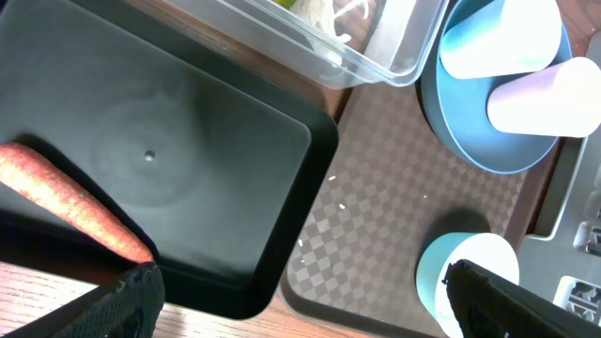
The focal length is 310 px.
Q: How much farther forward along the tool axis is the black tray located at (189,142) than the fingertips?
A: Roughly 17.2 centimetres.
Q: What's the sideways correction so the jaws line up with the black tray?
A: 9.6 centimetres left.
